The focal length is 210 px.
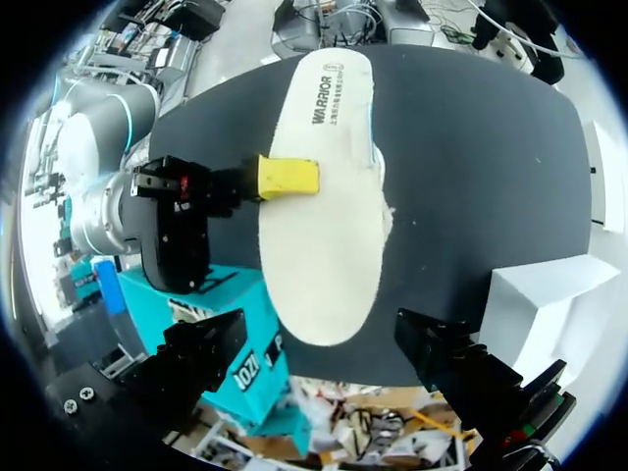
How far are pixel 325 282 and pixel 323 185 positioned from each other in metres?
0.063

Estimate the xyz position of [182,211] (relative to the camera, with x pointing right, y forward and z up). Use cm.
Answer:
(-10.0, 12.6, 2.2)

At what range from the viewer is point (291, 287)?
13.7 centimetres

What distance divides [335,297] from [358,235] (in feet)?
0.139

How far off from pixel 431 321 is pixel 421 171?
254mm

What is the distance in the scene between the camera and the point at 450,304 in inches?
11.61

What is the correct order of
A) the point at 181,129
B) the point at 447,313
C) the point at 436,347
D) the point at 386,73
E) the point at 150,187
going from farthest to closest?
1. the point at 181,129
2. the point at 447,313
3. the point at 386,73
4. the point at 150,187
5. the point at 436,347

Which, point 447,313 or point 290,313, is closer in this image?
point 290,313

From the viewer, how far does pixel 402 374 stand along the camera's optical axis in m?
0.349

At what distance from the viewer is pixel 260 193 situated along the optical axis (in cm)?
12.0

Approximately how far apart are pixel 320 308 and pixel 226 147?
1.177ft

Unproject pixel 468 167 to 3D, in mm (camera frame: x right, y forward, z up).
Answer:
(227, 242, 113)

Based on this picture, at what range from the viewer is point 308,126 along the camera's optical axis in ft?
0.436

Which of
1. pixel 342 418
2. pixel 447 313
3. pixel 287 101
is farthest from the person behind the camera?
pixel 342 418

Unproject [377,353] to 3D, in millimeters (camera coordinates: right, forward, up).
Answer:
(113, 353, -220)

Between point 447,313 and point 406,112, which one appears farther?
point 447,313

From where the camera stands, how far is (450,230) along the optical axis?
10.72 inches

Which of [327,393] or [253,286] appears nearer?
[253,286]

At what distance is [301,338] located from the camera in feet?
0.434

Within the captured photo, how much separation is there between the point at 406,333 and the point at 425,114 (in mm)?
309

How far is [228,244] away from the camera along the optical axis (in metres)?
0.387

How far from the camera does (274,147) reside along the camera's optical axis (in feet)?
0.442
